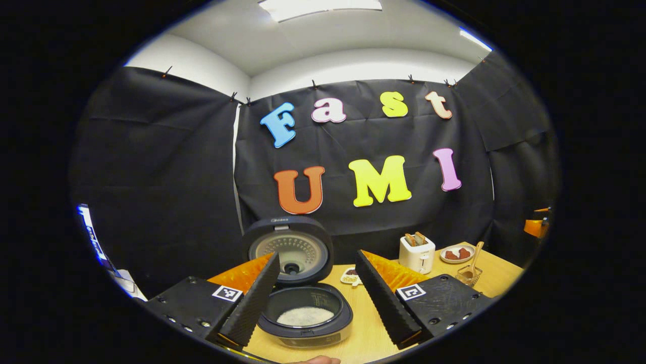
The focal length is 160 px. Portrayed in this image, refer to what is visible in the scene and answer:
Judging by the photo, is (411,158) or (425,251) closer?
(425,251)

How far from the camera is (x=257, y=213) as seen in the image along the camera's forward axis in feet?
3.021

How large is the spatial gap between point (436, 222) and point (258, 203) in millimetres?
1089

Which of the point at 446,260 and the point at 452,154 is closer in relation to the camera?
the point at 446,260

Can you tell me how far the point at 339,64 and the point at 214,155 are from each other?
1.348 m

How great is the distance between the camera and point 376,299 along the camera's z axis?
79 mm

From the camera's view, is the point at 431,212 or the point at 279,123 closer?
the point at 431,212

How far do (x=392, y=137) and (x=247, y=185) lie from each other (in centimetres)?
95.4

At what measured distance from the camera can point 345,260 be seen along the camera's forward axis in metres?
0.827

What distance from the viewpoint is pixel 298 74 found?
1206 mm

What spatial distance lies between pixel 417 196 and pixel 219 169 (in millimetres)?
1188

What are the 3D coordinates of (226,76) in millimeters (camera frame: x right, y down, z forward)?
(-1036, -1318, 1123)

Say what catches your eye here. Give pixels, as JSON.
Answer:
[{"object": "holder", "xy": [468, 275]}, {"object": "rice cooker", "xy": [303, 323]}]

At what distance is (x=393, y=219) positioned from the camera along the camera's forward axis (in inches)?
31.89

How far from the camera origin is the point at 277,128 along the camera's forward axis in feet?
3.209

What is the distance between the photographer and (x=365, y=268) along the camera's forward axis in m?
0.113

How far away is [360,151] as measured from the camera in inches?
34.95

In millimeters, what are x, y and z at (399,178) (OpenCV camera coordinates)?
(431, -36, 829)
